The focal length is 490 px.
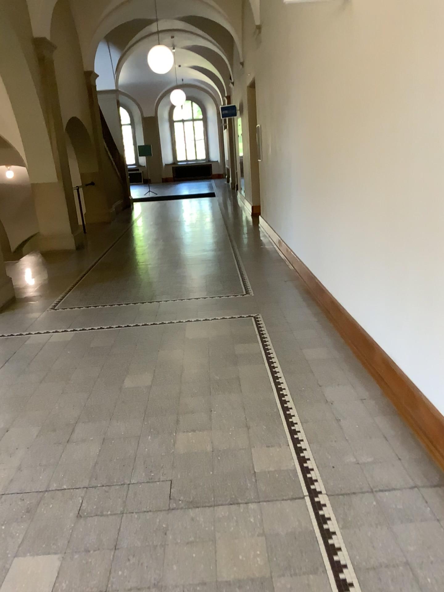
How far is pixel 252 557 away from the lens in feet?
6.12

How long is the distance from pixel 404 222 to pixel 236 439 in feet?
4.75

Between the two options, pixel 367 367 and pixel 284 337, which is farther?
pixel 284 337

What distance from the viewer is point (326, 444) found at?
2525mm

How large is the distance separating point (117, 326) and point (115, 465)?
2.10 m

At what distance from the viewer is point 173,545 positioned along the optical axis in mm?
1945

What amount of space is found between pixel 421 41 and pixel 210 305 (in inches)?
121

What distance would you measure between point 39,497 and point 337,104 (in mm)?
3118

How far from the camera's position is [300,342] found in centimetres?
385

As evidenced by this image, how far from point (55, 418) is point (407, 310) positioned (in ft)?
6.98

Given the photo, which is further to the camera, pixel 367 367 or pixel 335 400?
pixel 367 367

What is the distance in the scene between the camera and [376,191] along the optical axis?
2908 millimetres

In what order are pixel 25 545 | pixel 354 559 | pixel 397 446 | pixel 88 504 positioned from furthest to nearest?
pixel 397 446 > pixel 88 504 > pixel 25 545 > pixel 354 559

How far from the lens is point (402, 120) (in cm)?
247

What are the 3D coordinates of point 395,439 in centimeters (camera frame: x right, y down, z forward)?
(90, 77, 253)

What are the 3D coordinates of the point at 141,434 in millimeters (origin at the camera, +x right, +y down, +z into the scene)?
(-443, 805, 2727)

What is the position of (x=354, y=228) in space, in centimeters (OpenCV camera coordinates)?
(92, -42, 340)

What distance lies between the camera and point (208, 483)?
2.30 m

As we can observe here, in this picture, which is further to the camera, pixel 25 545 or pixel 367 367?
pixel 367 367

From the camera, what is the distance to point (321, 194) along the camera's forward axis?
420cm

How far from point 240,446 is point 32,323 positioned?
2.92 m

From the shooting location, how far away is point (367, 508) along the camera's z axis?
2.06 meters

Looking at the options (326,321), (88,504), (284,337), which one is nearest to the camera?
(88,504)
